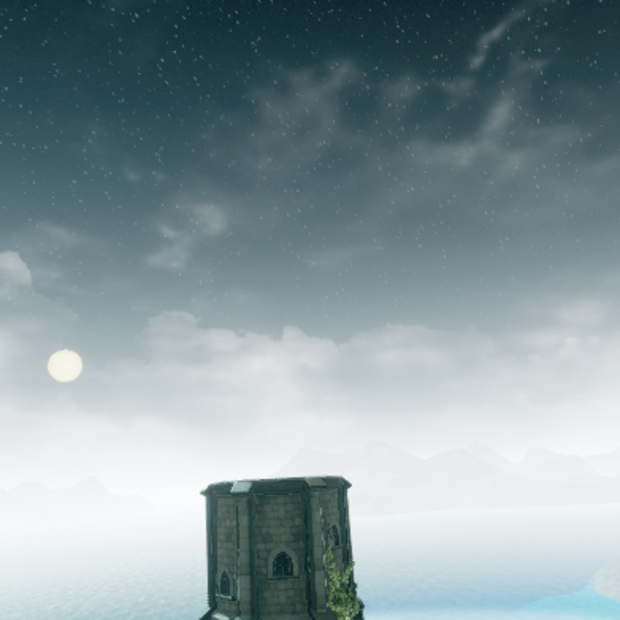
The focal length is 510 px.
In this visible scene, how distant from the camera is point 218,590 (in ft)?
75.6

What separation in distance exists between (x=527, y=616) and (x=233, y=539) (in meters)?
59.0

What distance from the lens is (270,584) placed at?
2133 centimetres

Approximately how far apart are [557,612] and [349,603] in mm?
55098

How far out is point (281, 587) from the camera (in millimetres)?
21280

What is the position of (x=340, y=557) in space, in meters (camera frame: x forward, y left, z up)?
(23.62, -1.36, -11.94)

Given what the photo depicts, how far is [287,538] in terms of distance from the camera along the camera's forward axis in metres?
22.1

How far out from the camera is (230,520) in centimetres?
2295

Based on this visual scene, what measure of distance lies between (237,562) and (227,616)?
94.4 inches

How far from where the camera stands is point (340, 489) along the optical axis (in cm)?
2527

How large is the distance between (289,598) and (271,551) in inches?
80.9

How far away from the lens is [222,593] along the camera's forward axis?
73.6 feet

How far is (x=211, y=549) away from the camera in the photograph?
23.6m

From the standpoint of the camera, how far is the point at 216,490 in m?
23.8

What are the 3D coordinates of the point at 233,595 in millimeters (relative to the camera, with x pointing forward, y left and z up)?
(21690, 3447, -12788)

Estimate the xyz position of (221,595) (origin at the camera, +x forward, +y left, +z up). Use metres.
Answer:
(22.09, 4.09, -13.04)

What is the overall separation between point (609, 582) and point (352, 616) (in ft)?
198

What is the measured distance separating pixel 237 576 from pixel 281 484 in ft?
14.3
